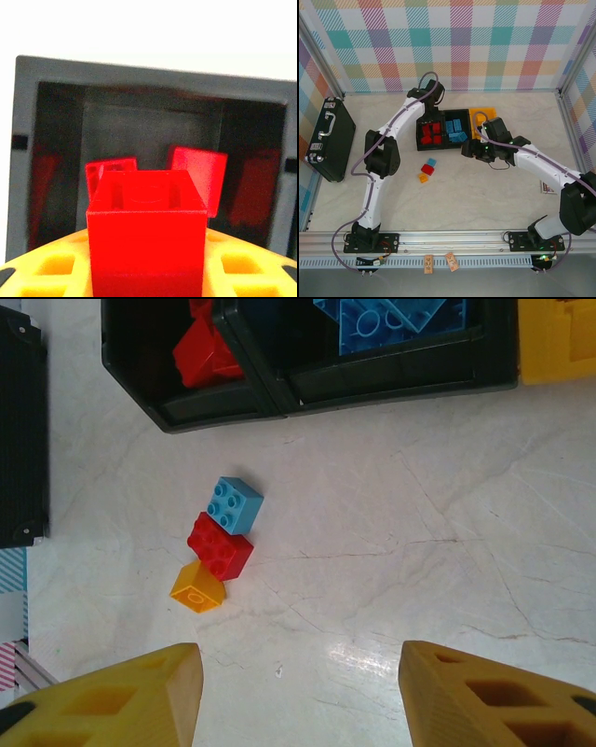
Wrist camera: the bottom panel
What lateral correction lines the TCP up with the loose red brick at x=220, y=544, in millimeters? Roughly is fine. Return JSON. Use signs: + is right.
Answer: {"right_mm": -57}
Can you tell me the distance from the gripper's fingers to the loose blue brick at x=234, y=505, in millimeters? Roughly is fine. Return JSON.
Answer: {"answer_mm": 177}
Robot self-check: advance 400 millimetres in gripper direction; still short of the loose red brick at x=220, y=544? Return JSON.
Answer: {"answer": false}
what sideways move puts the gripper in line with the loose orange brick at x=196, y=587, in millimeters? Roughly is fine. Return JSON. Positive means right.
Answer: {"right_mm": -77}
